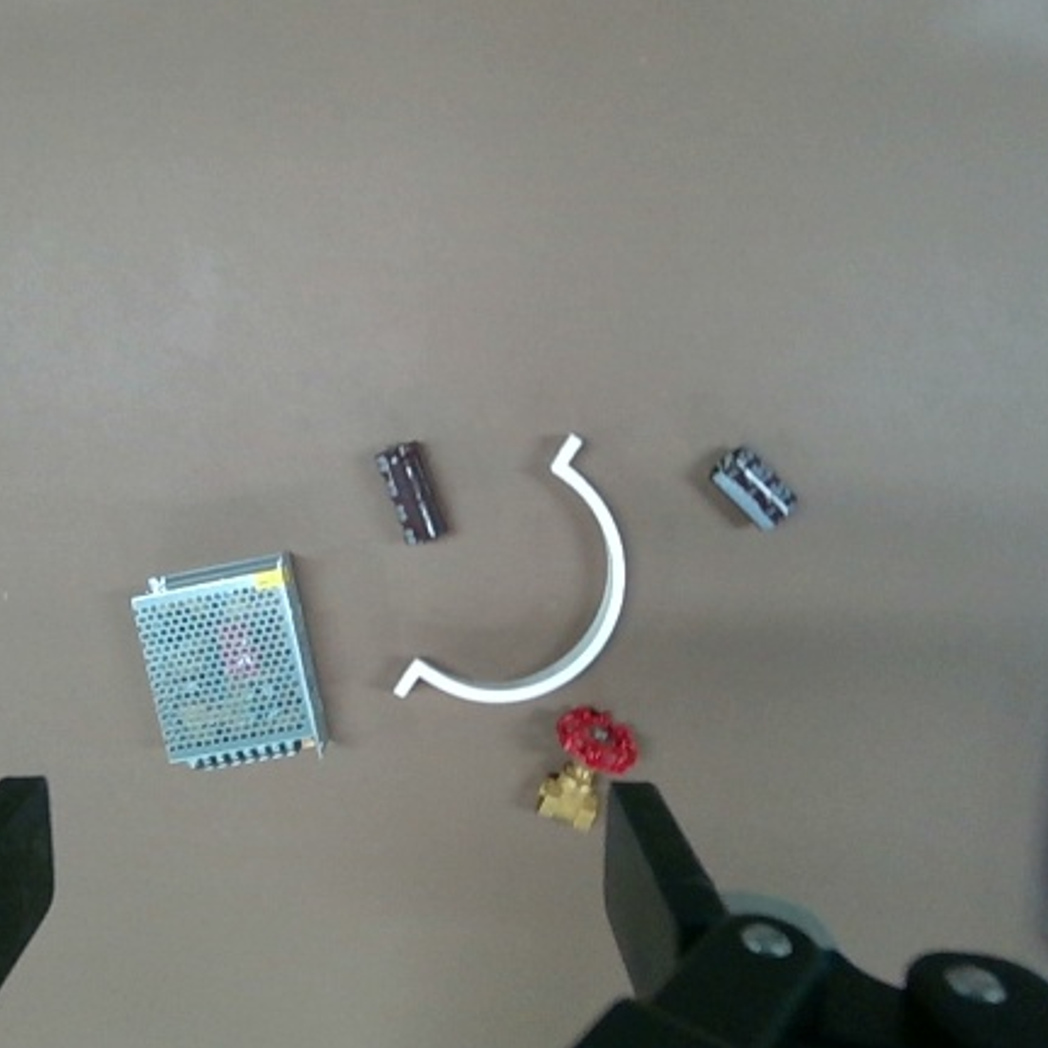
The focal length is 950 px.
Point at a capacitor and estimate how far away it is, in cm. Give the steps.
Pixel: (414, 492)
Endpoints: (396, 446), (427, 541)
Size in the image = sqrt((427 - 396)^2 + (541 - 446)^2) = 100 px
Actual size: about 6.2 cm
Distance = focal length * actual size / size in the image = 950 * 6.2 / 100 = 58.9 cm
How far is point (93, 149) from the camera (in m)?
0.612
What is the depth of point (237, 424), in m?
0.618
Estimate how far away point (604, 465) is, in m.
0.602
